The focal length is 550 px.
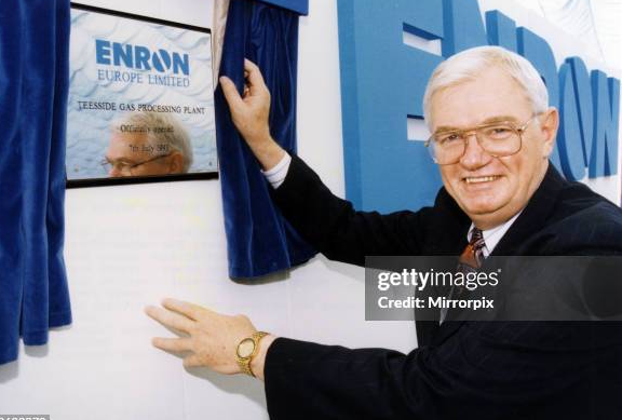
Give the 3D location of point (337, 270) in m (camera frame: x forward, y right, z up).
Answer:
(1.68, 0.08, -0.18)

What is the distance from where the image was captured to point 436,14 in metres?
2.04

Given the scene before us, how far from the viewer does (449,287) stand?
1282mm

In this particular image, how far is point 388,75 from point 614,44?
10.8ft

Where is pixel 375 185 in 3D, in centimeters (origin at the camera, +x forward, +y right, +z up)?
(167, 19, 8)

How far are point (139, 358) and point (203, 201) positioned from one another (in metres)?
0.38

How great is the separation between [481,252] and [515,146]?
0.25m

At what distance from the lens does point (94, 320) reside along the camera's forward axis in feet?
3.59

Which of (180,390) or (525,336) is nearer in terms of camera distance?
(525,336)

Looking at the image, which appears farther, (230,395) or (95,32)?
(230,395)

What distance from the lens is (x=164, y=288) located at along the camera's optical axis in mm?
1213

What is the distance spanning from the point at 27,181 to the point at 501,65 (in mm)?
913

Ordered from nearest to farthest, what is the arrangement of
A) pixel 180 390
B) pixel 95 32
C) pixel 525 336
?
pixel 525 336 < pixel 95 32 < pixel 180 390

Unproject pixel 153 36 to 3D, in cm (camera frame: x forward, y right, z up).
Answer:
(117, -33, 37)

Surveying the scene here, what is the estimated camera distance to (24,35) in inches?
35.7

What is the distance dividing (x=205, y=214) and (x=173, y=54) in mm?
365

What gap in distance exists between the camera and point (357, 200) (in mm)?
1624

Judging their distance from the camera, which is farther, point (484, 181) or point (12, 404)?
point (484, 181)

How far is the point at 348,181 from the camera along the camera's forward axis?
1644 millimetres

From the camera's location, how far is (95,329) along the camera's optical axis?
1.09m

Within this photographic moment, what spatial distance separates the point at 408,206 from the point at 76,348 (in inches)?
44.9

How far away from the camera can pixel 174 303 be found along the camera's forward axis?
3.76ft

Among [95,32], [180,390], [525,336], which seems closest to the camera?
[525,336]
